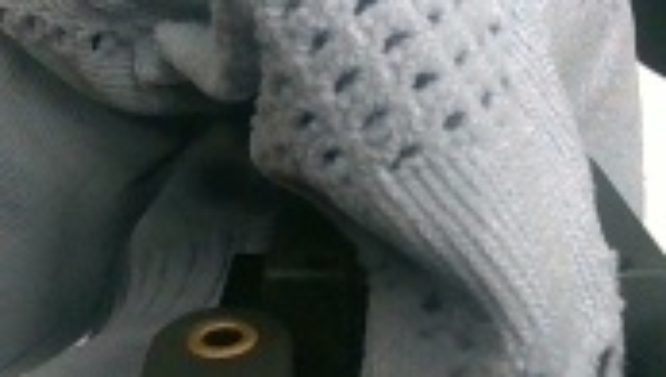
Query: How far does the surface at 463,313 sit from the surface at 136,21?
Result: approximately 4.4 cm
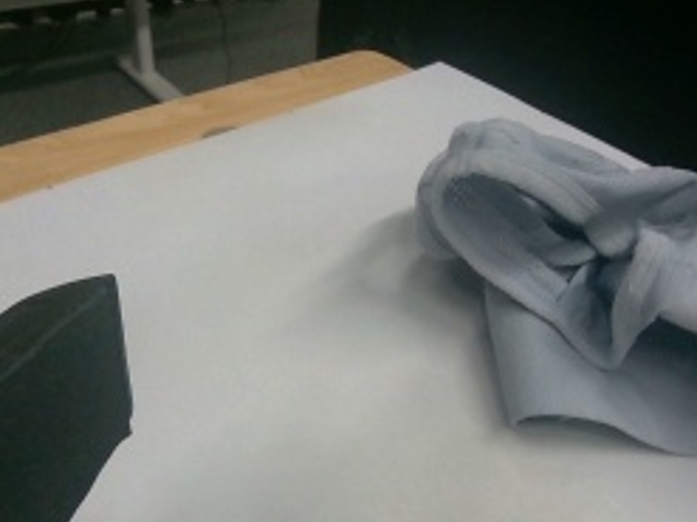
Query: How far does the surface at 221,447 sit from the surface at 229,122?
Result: approximately 33.1 cm
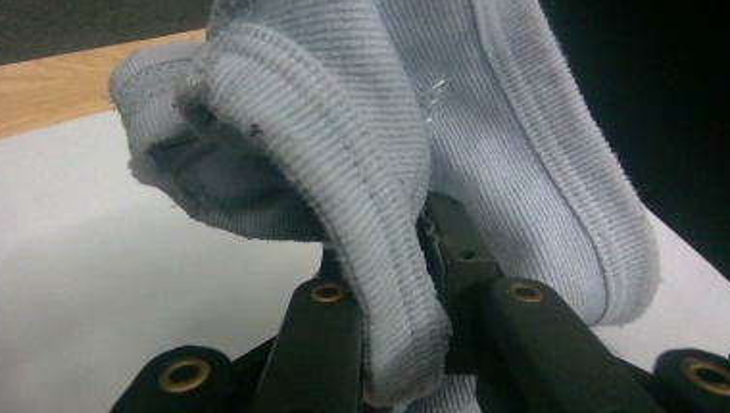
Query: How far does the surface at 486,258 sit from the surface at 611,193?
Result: approximately 3.9 cm
